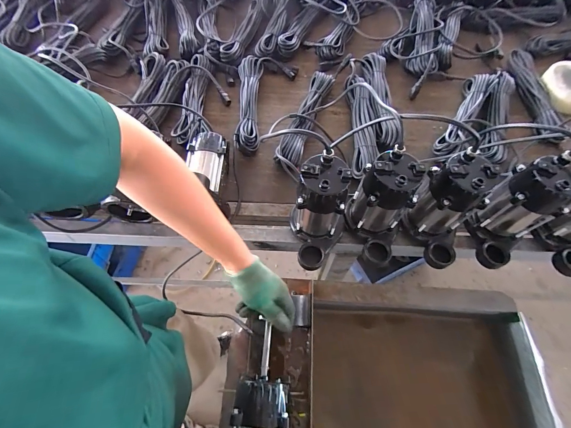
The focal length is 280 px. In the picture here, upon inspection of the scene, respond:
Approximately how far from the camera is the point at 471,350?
68.4 cm

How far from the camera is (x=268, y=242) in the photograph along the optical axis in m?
0.637

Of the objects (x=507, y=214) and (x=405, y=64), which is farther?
(x=405, y=64)

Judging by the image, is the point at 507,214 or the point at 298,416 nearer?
the point at 298,416

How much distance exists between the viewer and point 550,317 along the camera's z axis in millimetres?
1254

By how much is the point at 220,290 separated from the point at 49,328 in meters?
1.198

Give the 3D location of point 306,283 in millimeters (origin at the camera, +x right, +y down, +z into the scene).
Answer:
(45, 146, 593)

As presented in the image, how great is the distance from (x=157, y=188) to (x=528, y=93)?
98.3 centimetres

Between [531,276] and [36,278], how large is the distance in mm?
1808

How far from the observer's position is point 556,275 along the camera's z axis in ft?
4.505

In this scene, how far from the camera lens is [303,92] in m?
0.854

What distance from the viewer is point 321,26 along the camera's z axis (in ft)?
2.989

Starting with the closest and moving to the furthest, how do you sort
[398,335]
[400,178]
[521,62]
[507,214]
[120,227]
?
[400,178]
[507,214]
[120,227]
[398,335]
[521,62]

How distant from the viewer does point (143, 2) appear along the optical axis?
921 mm

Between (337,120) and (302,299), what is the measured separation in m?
0.514

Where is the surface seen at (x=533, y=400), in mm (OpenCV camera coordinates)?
(463, 347, 525)

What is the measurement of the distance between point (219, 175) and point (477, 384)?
0.762 m

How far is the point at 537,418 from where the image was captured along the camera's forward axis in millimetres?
511

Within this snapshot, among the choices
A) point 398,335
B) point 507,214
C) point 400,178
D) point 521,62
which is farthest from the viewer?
point 521,62

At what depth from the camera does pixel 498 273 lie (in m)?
1.381

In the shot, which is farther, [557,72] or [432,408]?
[557,72]

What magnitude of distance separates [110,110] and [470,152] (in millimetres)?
538

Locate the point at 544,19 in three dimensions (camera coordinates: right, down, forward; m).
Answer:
(0.860, -0.649, 0.937)
